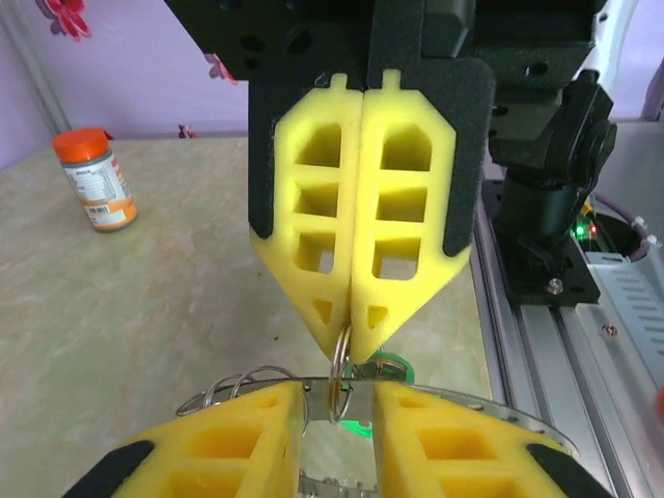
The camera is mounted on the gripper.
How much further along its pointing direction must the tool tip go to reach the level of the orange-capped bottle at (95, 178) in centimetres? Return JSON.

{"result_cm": 34.4}

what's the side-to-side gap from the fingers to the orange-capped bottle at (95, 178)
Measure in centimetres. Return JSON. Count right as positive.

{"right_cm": -26.3}

